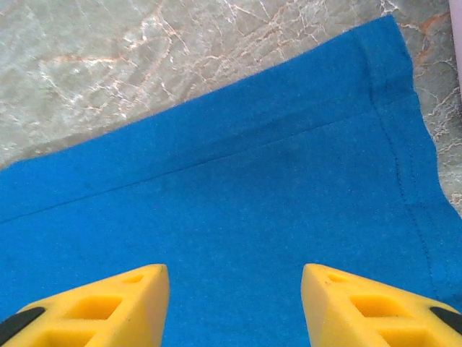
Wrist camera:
I can touch the flat shirt at (x=238, y=181) with my fingertips by moving 0.2 centimetres to the right, 0.6 centimetres up and 5.7 centimetres forward.
